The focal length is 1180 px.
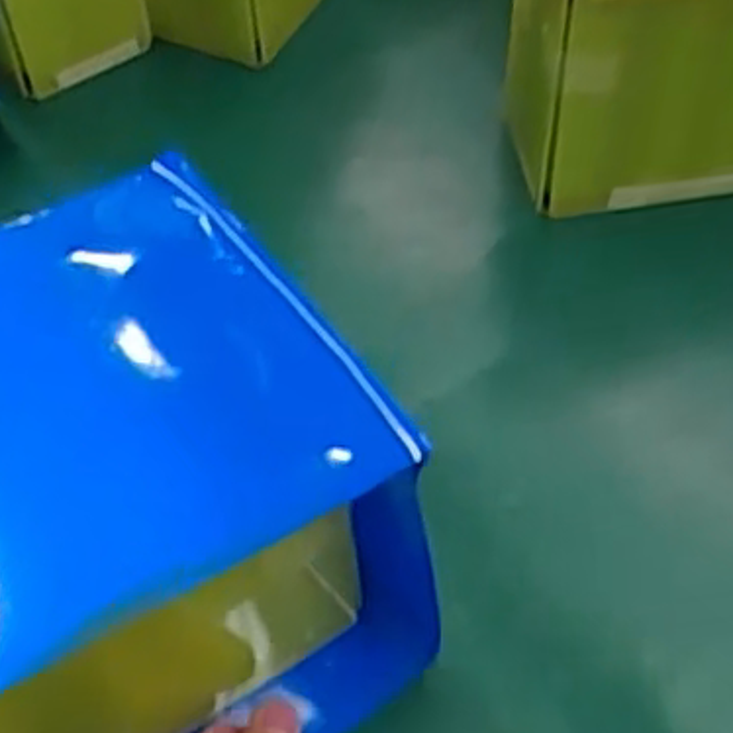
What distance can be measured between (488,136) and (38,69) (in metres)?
0.221

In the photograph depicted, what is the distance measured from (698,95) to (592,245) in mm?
81

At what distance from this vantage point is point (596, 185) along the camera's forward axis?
1.743ft

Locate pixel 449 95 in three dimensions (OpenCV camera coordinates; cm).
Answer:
(4.2, -13.7, 59.1)

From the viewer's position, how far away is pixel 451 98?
0.590 m

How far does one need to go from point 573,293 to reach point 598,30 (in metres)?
0.117

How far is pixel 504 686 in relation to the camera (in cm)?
41.4

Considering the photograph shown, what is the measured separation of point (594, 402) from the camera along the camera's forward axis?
0.497m

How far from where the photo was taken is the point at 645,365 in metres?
0.509

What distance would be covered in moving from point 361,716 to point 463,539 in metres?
0.077

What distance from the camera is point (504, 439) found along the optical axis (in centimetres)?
47.6

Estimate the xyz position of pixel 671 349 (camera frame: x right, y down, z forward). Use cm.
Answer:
(13.5, -0.7, 51.4)

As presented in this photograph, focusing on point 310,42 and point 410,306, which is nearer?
point 410,306

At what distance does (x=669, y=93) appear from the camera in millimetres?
493

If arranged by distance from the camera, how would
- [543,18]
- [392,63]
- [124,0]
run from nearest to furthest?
1. [543,18]
2. [124,0]
3. [392,63]

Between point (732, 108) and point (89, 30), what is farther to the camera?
point (89, 30)

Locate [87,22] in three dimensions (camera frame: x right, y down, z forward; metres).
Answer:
(-0.129, -0.159, 0.551)

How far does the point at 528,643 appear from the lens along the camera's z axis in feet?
1.393

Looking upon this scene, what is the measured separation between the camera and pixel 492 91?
1.895 ft

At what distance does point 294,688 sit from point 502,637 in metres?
0.077

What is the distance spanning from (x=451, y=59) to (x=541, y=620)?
0.985 ft

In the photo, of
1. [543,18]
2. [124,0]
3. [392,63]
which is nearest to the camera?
[543,18]
